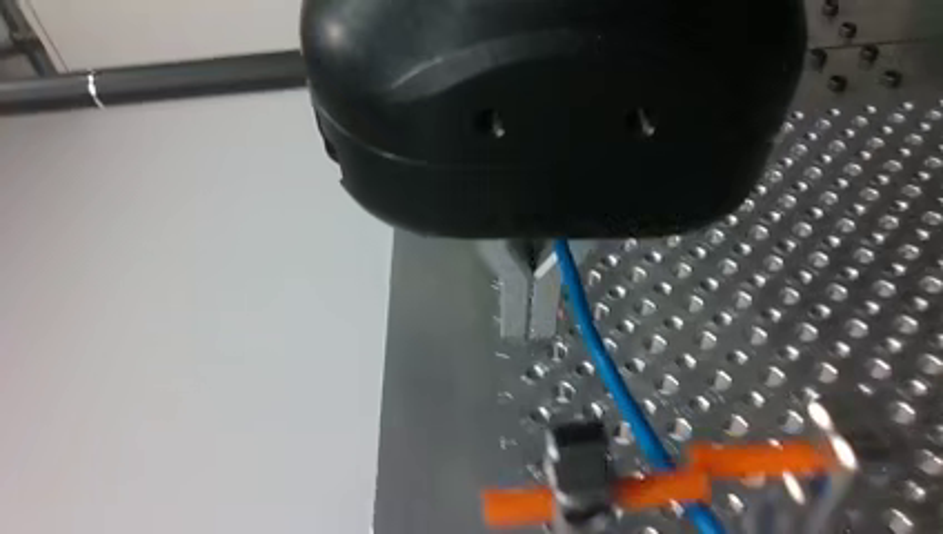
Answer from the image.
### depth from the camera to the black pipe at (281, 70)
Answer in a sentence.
The black pipe at (281, 70) is at a depth of 0.528 m.

